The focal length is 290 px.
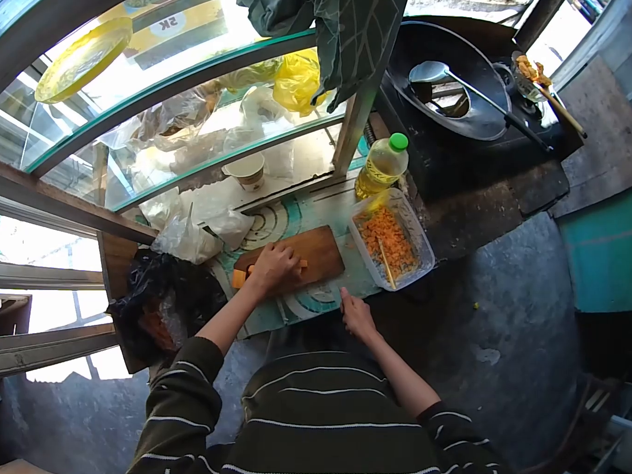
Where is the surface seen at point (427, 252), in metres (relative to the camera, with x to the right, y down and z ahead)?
(0.240, 0.033, 0.580)

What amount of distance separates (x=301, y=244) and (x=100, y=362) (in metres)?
1.501

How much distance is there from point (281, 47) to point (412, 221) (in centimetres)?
45.5

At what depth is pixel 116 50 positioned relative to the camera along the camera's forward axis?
0.765ft

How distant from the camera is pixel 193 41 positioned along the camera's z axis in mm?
404

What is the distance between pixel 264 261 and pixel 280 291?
10.3 centimetres

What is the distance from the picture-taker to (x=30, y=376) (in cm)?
108.0

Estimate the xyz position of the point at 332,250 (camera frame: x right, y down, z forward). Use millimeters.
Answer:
(36, 30, 625)

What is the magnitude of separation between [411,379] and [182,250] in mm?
475

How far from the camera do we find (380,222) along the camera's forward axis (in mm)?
649

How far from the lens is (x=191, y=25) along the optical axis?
0.376 metres

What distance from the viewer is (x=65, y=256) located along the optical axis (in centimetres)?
128.8

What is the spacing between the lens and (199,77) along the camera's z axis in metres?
0.246

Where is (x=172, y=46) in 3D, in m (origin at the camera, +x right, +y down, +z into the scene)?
(-0.249, -0.361, 0.395)

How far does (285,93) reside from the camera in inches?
16.99

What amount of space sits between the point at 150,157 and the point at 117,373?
4.431ft

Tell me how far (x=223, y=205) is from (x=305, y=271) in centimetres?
22.4

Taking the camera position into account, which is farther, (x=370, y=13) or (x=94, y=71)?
(x=94, y=71)

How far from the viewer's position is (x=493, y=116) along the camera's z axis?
1.843 ft
